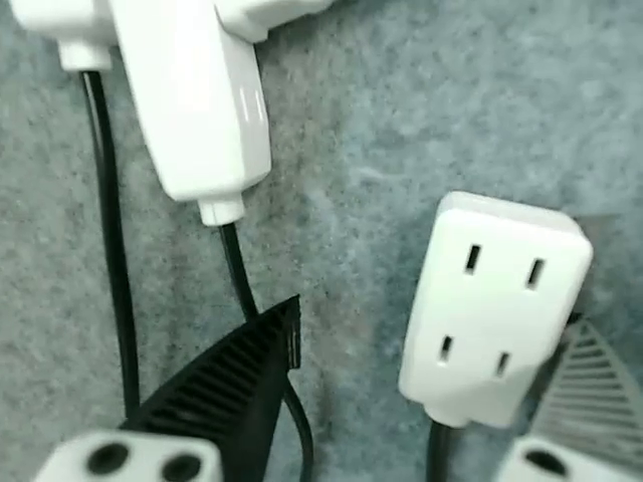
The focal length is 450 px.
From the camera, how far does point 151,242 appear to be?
0.431ft

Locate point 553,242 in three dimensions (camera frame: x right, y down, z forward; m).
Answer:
(0.044, 0.000, 0.086)

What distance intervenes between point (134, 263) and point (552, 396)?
113mm

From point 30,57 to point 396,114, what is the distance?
102 mm

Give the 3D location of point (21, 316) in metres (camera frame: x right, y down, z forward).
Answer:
(-0.101, 0.025, 0.153)

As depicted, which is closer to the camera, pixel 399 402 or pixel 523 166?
pixel 523 166

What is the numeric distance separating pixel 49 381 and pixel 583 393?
0.162m

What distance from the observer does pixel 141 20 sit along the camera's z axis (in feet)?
0.280

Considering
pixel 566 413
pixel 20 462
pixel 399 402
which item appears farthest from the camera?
pixel 20 462

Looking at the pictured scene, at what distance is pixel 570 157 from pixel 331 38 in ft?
0.193

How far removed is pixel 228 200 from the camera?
101 millimetres

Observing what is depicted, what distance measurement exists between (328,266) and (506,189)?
0.047m

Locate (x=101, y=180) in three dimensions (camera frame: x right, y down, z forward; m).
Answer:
(-0.055, -0.015, 0.114)

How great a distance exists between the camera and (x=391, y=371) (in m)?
0.123

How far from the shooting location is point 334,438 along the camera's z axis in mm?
134

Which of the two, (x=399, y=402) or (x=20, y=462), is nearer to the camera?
(x=399, y=402)

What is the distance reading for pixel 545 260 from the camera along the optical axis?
8.7cm

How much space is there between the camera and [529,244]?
87 millimetres

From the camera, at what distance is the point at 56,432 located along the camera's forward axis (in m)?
0.164

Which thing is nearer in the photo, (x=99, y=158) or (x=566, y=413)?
(x=566, y=413)

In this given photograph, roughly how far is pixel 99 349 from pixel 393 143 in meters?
0.114

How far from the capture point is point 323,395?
131 mm

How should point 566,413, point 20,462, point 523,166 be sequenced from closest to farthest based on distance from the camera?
1. point 566,413
2. point 523,166
3. point 20,462
